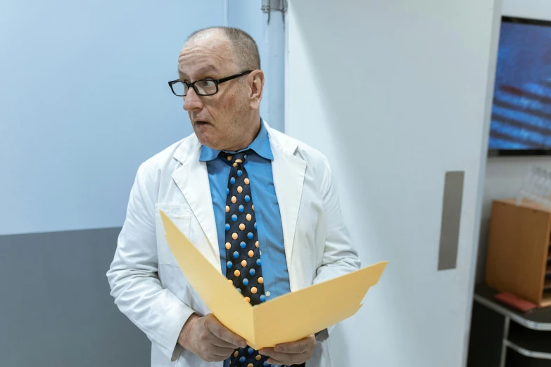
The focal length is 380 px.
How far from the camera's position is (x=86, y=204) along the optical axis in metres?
1.47

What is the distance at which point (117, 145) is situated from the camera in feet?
4.88

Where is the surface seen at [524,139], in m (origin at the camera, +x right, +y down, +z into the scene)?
(1.43, -0.25, 2.15)

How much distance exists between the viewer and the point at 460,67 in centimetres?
156

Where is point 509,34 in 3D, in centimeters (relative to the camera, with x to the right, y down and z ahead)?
(124, -79, 200)

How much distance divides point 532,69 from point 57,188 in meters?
2.44

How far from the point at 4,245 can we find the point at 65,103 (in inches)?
22.6

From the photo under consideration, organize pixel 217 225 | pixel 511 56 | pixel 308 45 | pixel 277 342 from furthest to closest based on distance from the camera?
pixel 511 56 → pixel 308 45 → pixel 217 225 → pixel 277 342

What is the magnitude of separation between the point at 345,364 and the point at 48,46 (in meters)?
1.67

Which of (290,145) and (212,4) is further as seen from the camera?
(212,4)

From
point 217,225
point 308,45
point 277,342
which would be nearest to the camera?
point 277,342

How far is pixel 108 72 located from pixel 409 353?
173 cm

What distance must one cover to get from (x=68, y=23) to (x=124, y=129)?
42 cm

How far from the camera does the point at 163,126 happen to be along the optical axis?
1.55 meters

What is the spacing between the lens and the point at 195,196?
100cm

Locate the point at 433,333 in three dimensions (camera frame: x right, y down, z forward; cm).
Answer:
(71, 68, 170)

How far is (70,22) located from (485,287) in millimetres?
2418

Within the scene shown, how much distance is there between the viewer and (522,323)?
1.80 meters

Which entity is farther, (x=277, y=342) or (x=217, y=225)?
(x=217, y=225)

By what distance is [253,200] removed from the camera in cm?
103

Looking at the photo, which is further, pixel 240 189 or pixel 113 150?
pixel 113 150

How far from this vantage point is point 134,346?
5.12ft

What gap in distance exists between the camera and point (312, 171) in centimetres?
114
